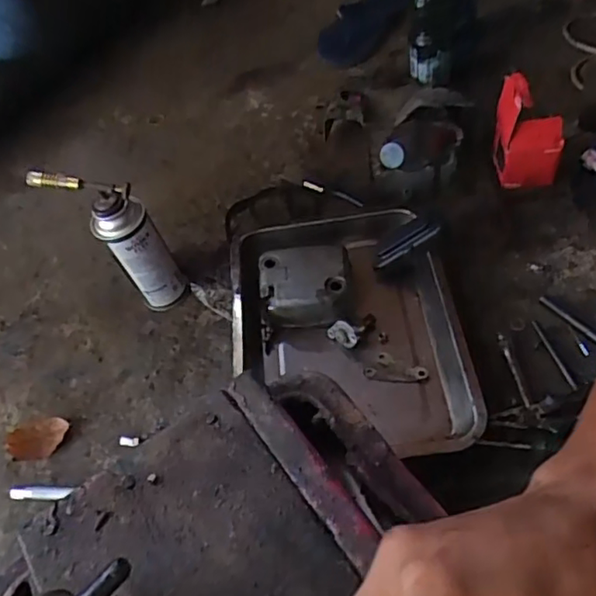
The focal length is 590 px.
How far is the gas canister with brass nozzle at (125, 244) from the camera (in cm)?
75.1
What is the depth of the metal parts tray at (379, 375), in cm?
70.2
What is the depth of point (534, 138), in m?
0.769
